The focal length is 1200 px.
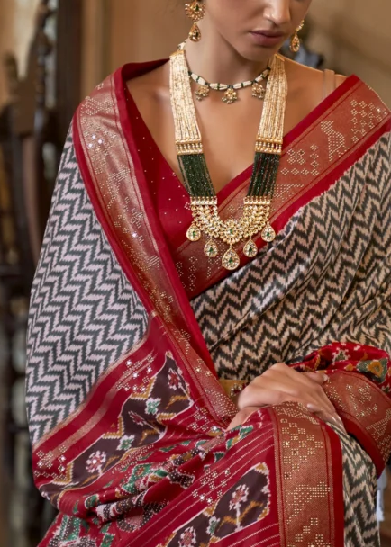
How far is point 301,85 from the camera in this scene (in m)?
2.32

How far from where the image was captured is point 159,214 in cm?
216

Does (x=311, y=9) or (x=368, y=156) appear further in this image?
(x=311, y=9)

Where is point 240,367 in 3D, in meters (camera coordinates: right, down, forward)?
(0.08, 0.16, 2.07)

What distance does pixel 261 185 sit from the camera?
84.8 inches

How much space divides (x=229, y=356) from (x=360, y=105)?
56 cm

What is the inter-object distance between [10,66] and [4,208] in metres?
1.74

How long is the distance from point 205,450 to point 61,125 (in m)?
2.64

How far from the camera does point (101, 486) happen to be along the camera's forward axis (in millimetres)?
1932

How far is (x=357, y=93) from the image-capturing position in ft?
7.49

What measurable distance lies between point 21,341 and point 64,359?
7.59 meters

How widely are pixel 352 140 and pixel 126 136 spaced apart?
0.41 metres

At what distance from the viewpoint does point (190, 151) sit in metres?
2.21

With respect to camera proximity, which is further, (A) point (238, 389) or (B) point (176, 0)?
(B) point (176, 0)

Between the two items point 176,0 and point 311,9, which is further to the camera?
point 311,9

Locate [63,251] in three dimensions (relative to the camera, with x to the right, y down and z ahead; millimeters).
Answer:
(-237, -40, 2158)

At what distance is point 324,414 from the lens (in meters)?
1.84

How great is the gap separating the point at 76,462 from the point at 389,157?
81 centimetres

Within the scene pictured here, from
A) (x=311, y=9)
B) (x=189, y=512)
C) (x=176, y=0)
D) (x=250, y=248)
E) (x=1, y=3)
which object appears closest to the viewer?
(x=189, y=512)

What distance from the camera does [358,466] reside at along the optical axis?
1.78 meters

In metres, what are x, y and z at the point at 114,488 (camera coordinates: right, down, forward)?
(-0.13, 0.34, 1.87)

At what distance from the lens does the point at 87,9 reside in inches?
340

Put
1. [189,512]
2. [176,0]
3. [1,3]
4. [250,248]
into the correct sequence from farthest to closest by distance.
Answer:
[1,3] > [176,0] > [250,248] > [189,512]
